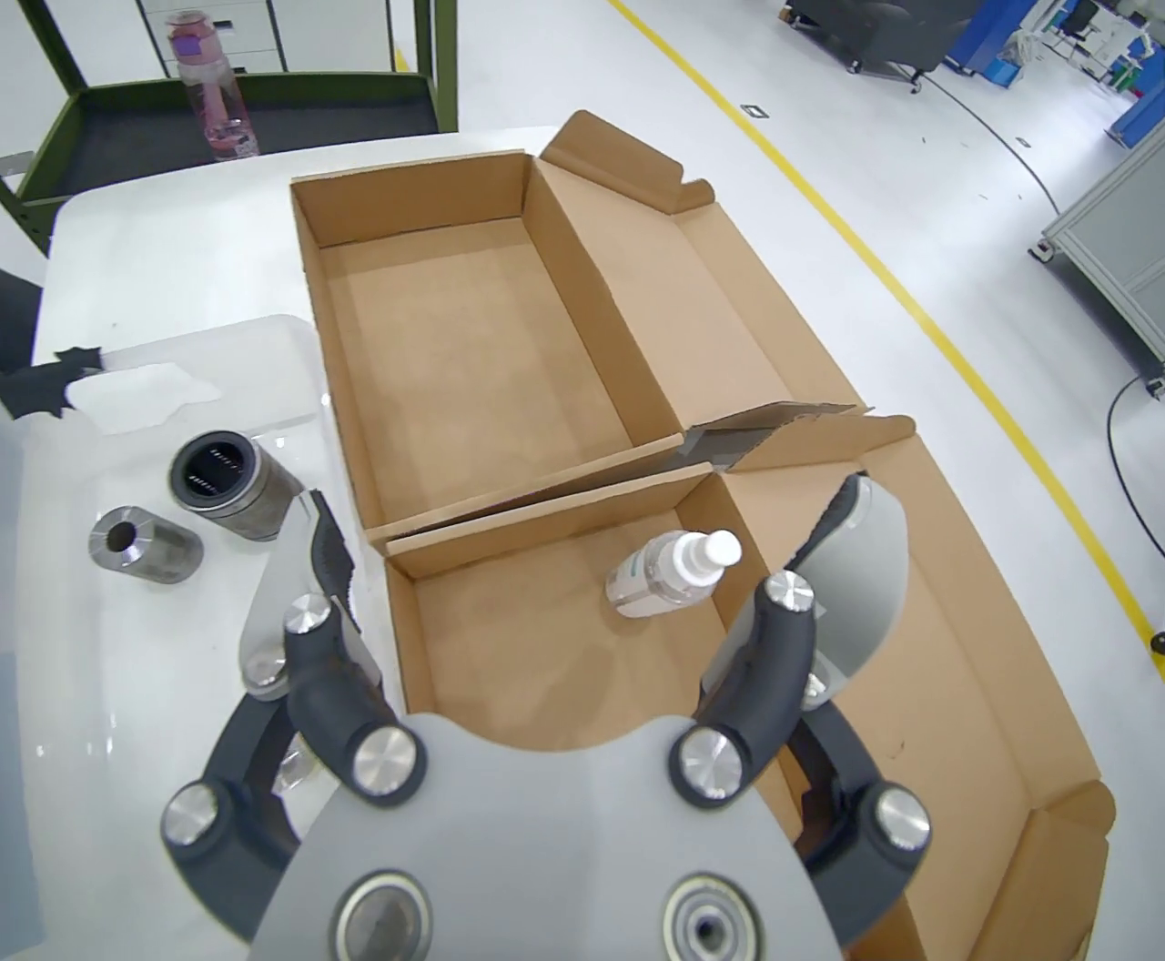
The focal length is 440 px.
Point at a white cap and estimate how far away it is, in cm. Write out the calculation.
Location: (723, 550)
Edge pixels: (682, 560), (741, 552)
Apparent span = √((741 - 682)² + (560 - 552)²) = 60 px
True span ≈ 2.7 cm
Distance from the camera = focal length · true span / apparent span = 440 · 2.7 / 60 = 19.8 cm
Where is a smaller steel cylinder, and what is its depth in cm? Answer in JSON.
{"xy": [144, 545], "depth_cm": 23.9}
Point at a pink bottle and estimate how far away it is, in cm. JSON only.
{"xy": [212, 92], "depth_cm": 60.6}
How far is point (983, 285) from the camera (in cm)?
171.3
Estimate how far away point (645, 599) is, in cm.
24.8
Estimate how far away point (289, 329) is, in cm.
26.0
